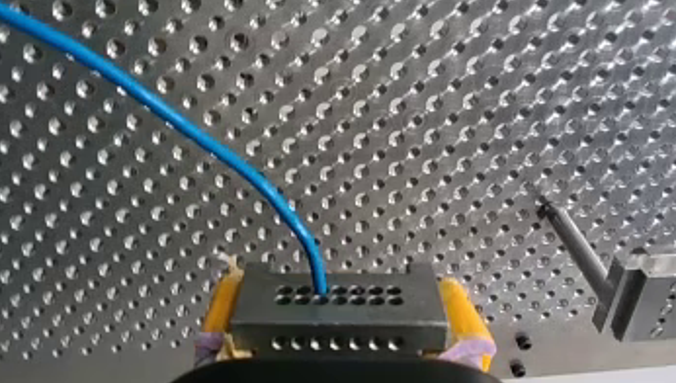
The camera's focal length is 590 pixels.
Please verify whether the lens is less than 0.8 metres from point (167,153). Yes
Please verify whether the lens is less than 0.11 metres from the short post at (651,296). No
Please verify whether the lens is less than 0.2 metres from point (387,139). No
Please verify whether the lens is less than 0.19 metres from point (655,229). No
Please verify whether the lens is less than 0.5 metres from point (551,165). Yes
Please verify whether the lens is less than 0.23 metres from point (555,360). No
